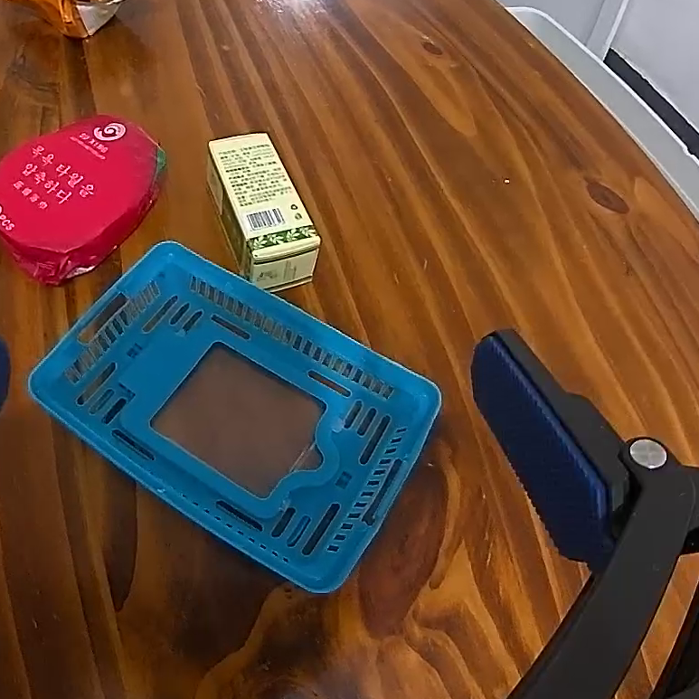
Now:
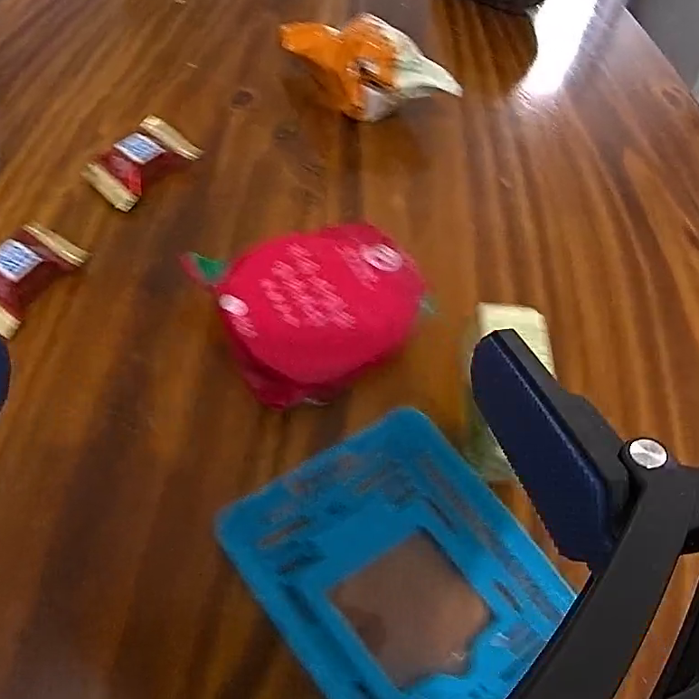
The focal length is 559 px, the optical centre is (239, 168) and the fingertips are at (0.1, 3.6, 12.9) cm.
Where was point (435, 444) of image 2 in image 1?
[205, 269]
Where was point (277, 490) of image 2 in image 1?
[71, 347]
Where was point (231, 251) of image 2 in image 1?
out of view
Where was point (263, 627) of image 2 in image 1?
[116, 477]
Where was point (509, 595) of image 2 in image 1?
[331, 383]
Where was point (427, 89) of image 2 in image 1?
out of view
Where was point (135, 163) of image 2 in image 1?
out of view
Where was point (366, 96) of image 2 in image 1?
[79, 13]
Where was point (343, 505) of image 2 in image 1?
[139, 345]
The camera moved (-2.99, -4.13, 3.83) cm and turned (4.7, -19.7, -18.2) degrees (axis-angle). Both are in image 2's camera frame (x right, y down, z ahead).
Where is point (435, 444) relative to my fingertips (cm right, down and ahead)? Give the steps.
Match in image 1: (205, 269)
Lens distortion: too large to triangulate
Depth ≈ 18.4 cm
Right of the camera ≈ 7.5 cm
Down from the camera ≈ 10.5 cm
Offset = (right, down, depth) − fingertips = (7.5, 10.5, 18.4) − (0.1, 3.6, 12.9) = (7.4, 6.9, 5.5) cm
Between the fingers? no
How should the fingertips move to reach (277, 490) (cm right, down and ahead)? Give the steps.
Match in image 1: (71, 347)
Lens distortion: too large to triangulate
Depth ≈ 17.0 cm
Right of the camera ≈ 1.3 cm
Down from the camera ≈ 11.2 cm
Offset = (right, down, depth) − fingertips = (1.3, 11.2, 17.0) − (0.1, 3.6, 12.9) = (1.2, 7.6, 4.1) cm
Between the fingers? no
